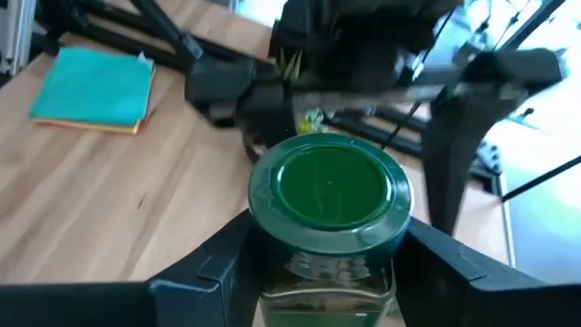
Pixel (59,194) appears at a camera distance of 14 in.
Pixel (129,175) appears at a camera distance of 15 in.
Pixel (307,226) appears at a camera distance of 3 in.
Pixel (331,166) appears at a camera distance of 3 in.
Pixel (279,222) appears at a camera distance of 3 in.
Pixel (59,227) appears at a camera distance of 14 in.
